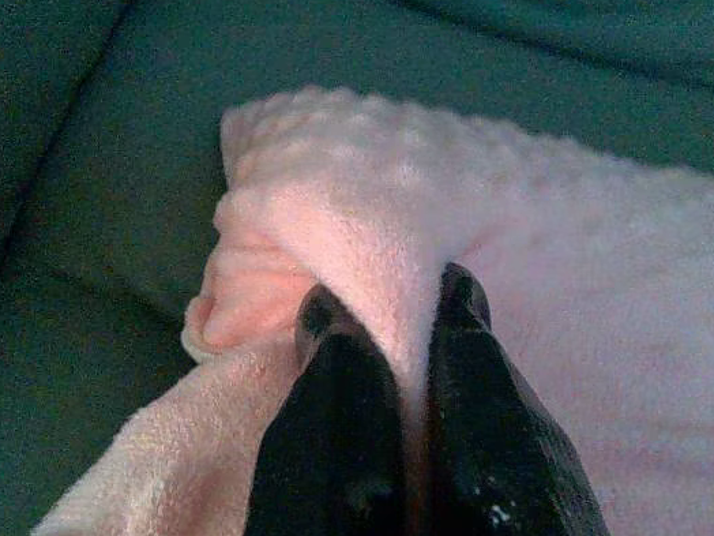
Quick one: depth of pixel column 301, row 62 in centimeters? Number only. 28.0
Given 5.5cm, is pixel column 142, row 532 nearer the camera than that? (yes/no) no
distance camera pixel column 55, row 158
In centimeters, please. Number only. 23.5
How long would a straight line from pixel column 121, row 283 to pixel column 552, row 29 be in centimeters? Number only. 28.6
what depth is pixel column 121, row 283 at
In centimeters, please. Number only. 22.9
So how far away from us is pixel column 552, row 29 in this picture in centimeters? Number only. 33.5
